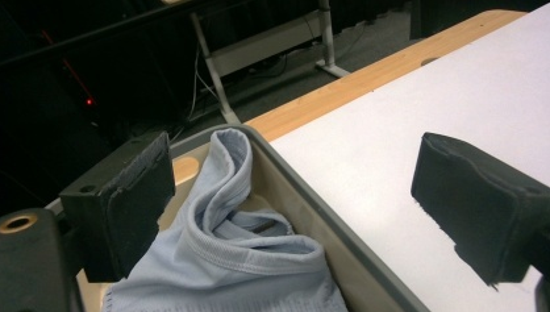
Question: Tell me how far into the scene the crumpled pale blue knit cloth at (225, 256) sits, measured from the camera. Measure in centimeters.
Answer: 16.7 centimetres

Question: what is distance of point (151, 80) to the camera
Measure in centimeters.
Answer: 146.6 centimetres

Question: does the camera sit more than 15 centimetres from point (399, 112)
Return a boolean.
Answer: true

Question: farther from camera: the tray at (304, 196) or point (42, 178)?
Answer: point (42, 178)

